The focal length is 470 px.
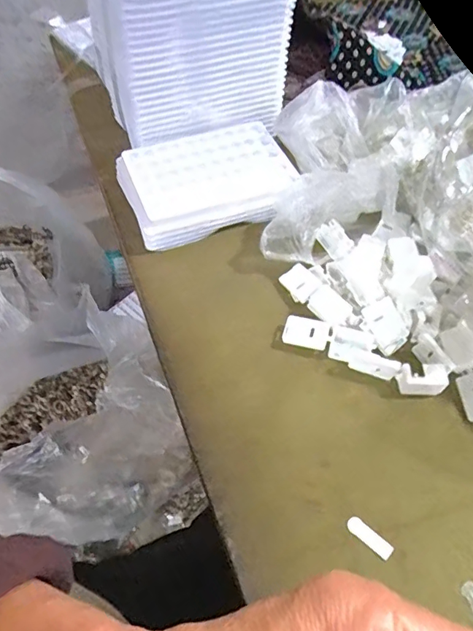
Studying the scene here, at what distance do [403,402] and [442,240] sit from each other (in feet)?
0.33

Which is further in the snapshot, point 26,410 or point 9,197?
point 9,197

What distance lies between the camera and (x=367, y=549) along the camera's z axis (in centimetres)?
23.6

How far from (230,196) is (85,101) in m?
0.24

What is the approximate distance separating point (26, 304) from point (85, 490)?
34.9 cm

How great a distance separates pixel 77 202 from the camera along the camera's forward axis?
1.36 metres

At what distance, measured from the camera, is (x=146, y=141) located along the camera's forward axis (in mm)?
371

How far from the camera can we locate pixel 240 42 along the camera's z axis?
1.145 ft

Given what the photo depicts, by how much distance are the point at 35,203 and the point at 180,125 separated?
0.72 m

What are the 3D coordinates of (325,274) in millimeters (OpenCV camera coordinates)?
(62, -29, 328)

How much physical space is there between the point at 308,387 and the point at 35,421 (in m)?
0.67

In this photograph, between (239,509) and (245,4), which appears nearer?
(239,509)

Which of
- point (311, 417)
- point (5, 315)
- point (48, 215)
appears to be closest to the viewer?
point (311, 417)

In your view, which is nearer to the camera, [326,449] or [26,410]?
[326,449]

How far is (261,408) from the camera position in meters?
0.28

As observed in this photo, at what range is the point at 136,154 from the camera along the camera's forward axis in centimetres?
37.0

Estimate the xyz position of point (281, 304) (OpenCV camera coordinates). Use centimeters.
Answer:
(3.1, -0.8, 32.2)

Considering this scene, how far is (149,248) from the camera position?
0.34 metres

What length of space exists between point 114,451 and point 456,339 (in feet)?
1.91

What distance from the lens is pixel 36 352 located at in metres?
0.79

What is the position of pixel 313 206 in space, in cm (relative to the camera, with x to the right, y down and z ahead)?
(5.2, -7.4, 32.0)

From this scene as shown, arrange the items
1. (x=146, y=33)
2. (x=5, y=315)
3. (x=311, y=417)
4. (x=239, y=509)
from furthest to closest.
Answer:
(x=5, y=315)
(x=146, y=33)
(x=311, y=417)
(x=239, y=509)

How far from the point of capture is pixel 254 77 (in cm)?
37.3
